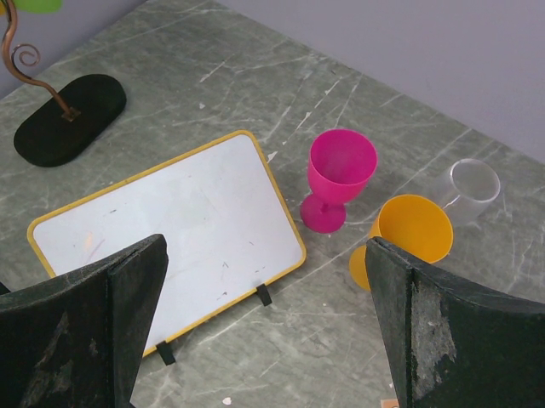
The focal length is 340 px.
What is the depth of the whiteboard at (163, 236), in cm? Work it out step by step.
Actual size: about 20.9 cm
Endpoints: (136, 176), (202, 321)
Size in the image = sqrt((202 - 136)^2 + (321 - 176)^2) = 159 px
Depth = focal length * actual size / size in the image = 340 * 20.9 / 159 = 44.7 cm
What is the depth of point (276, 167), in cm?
59.2
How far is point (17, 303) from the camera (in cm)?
6.8
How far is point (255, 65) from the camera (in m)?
0.705
